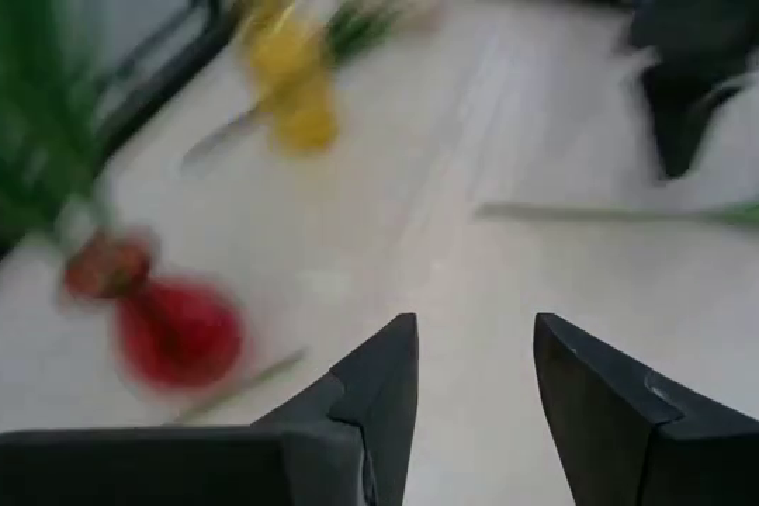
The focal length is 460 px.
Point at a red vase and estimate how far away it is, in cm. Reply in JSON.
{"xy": [179, 331], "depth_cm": 25.3}
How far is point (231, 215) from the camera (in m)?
0.37
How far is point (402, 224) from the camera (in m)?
0.36
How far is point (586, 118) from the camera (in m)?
0.43
